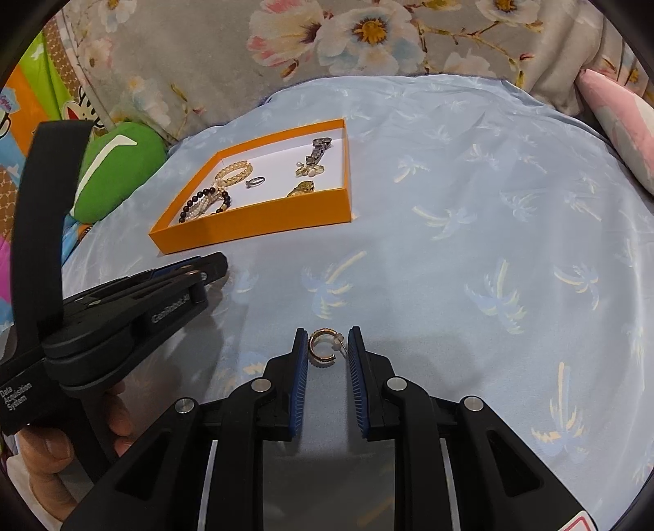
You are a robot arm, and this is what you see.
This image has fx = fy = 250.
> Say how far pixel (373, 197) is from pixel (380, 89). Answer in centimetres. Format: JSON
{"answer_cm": 33}
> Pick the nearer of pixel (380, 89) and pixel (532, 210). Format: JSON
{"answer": "pixel (532, 210)"}
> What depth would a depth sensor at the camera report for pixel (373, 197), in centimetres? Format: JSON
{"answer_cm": 22}
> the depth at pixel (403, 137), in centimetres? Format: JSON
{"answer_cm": 29}
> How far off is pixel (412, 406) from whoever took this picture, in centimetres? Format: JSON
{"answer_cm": 7}
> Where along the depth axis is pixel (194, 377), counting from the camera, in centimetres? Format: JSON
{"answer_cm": 14}
